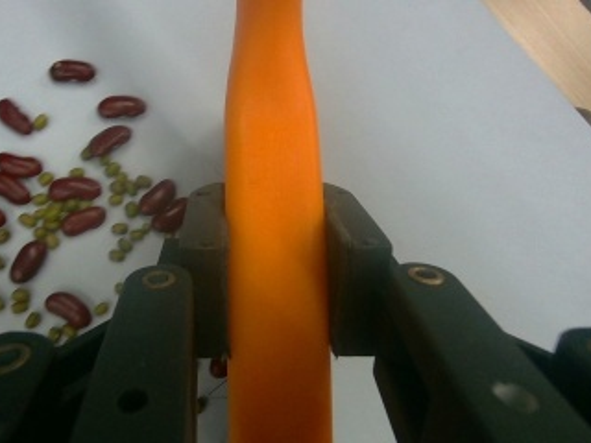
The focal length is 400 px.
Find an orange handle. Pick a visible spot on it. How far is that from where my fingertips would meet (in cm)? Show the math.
Where the fingertips would meet: pixel (269, 244), depth ≈ 11.2 cm
Orange handle: pixel (279, 355), depth ≈ 8.0 cm
Ahead = object depth - fingertip depth = 8.0 - 11.2 = -3.2 cm
Right of the fingertips ≈ 0.0 cm
Down from the fingertips ≈ 2.0 cm
Total distance = √(ahead² + right² + down²) = √((-3.2)² + 0.0² + 2.0²) = 3.8 cm
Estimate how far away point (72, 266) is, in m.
0.14
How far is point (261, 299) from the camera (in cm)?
8.0
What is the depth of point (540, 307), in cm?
18.3
